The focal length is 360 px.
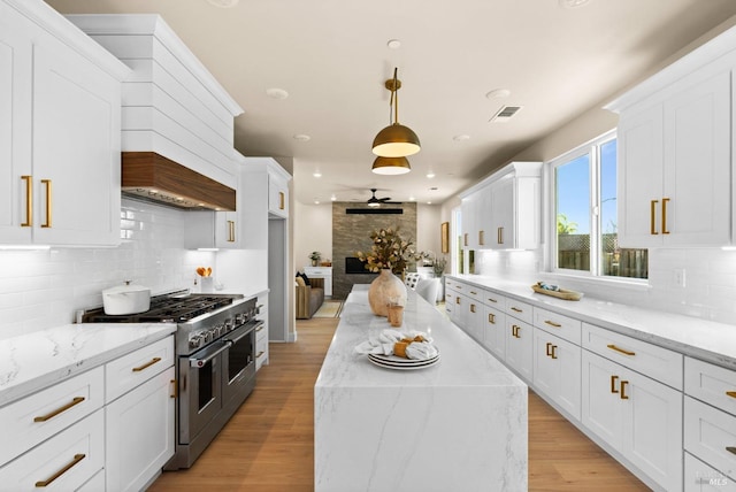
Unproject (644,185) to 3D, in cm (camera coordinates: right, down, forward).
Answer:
(178, -39, 230)

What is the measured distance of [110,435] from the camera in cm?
164

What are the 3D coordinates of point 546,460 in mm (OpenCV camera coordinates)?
(1151, 1381, 2301)

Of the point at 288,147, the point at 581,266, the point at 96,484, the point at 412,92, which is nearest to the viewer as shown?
the point at 96,484

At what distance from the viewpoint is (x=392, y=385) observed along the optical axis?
48.0 inches

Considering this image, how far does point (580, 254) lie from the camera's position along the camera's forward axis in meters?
3.82

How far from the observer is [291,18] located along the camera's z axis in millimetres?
2111

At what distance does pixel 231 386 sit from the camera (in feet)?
9.16

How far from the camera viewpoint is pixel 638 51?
8.03 ft

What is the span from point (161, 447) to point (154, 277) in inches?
55.6

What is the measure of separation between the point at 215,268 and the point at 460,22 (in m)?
3.39

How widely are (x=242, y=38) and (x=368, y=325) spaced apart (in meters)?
2.01

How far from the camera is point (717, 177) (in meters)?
1.84

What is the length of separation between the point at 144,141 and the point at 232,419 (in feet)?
7.08

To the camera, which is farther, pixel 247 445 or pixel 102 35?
pixel 247 445

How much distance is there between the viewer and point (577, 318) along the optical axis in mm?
2564

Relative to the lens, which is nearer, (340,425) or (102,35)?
(340,425)

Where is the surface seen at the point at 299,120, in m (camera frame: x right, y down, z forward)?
(-0.71, -1.31, 3.73)

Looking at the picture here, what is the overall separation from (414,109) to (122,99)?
7.83 feet

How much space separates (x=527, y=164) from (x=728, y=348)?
314 centimetres

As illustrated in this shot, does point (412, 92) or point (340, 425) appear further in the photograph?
point (412, 92)

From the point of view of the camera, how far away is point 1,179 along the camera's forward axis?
1401 mm

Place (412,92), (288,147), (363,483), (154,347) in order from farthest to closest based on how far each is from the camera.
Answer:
1. (288,147)
2. (412,92)
3. (154,347)
4. (363,483)
